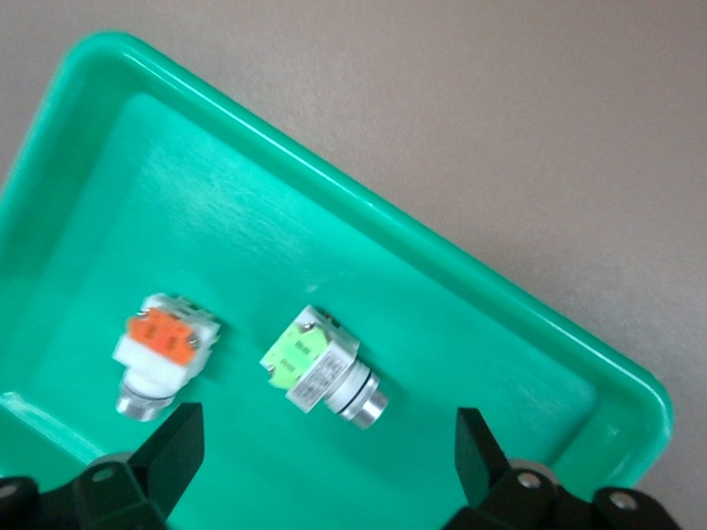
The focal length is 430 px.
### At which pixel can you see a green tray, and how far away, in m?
[464, 277], 0.198 metres

